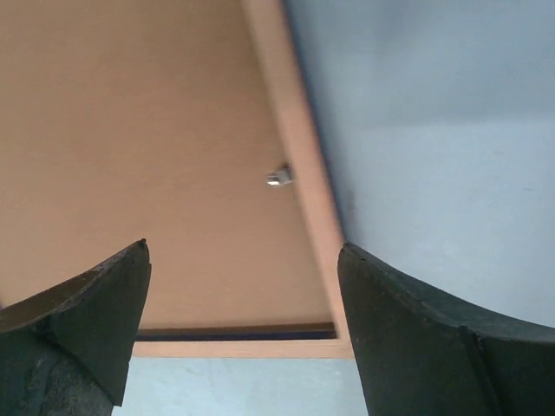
- Please report the distance between the lens and the surface at x=464, y=133.
- The surface at x=464, y=133 has a depth from the camera of 179 millimeters.
- Can you tell how far the surface at x=131, y=87 is from the camera?
- The surface at x=131, y=87 lies at roughly 212 millimeters from the camera.
- How far into the scene is the surface at x=296, y=342, counting from the camera?
- In camera coordinates, the surface at x=296, y=342 has a depth of 243 millimeters.
